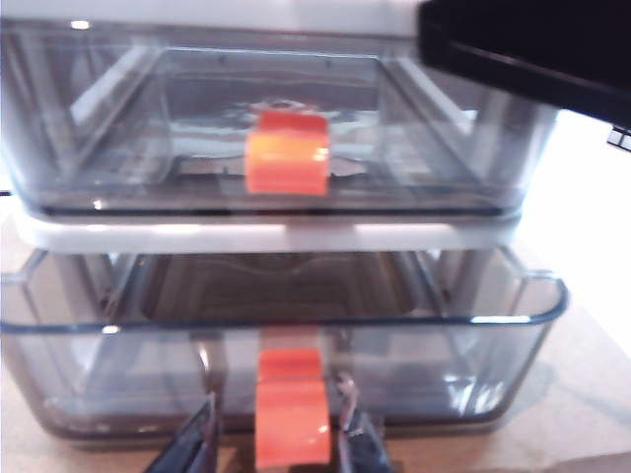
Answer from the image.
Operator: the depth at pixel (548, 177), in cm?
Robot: 50.1 centimeters
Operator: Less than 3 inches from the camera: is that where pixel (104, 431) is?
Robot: no
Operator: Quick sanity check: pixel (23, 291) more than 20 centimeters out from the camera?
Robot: no
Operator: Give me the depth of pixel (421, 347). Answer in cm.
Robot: 11.2 centimeters
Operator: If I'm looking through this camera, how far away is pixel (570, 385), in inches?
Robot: 5.7 inches
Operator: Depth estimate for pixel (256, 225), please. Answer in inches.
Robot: 4.0 inches
